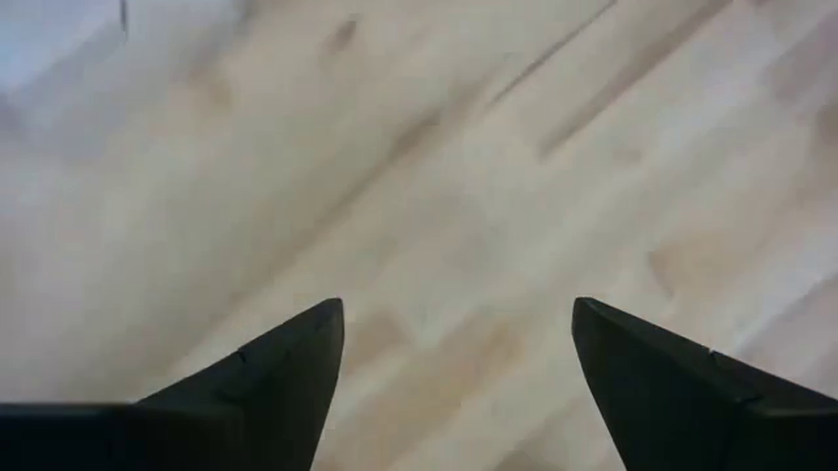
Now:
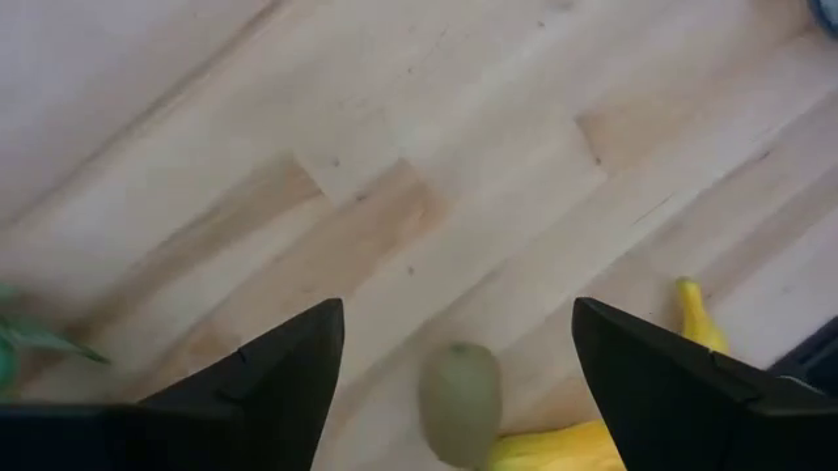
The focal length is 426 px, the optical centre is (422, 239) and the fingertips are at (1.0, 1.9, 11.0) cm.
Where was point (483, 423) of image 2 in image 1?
out of view
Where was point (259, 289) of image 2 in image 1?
[355, 429]
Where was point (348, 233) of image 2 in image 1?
[435, 374]
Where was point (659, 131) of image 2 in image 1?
[729, 261]
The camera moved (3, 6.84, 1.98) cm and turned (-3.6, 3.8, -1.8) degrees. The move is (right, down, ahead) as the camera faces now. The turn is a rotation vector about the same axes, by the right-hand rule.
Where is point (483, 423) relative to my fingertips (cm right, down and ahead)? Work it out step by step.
Same point in image 1: out of view, so can't triangulate
Depth by eye ≈ 21.9 cm
Right of the camera = (x - centre x) * depth / focal length = (483 - 422) * 21.9 / 426 = 3.1 cm
Down from the camera = (y - centre y) * depth / focal length = (423 - 239) * 21.9 / 426 = 9.5 cm
Offset = (right, down, depth) - fingertips = (3.1, 9.5, 21.9) - (1.0, 1.9, 11.0) = (2.1, 7.6, 10.9) cm
Would the fingertips close on that exact spot? no
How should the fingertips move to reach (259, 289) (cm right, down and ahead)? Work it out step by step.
Same point in image 1: (355, 429)
Lens distortion: small
Corrected for the turn = (355, 429) rotated by (3.6, -3.8, 1.8) degrees = (322, 397)
Shift in y = 397 - 289 = 108 px
Pixels from centre = 397 - 239 = 158 px
Depth = (focal length * move down - pixels from centre * move ahead) / shift = (426 * 6.84 - 158 * 1.98) / 108 = (2913.84 - 312.84) / 108 = 2601 / 108 = 24.1 cm
Right of the camera = (x - centre x) * depth / focal length = (259 - 422) * 24.1 / 426 = -9.2 cm
Down from the camera = (y - centre y) * depth / focal length = (289 - 239) * 24.1 / 426 = 2.8 cm
Offset = (right, down, depth) - fingertips = (-9.2, 2.8, 24.1) - (1.0, 1.9, 11.0) = (-10.2, 0.9, 13.1) cm
Would the fingertips close on that exact spot? no
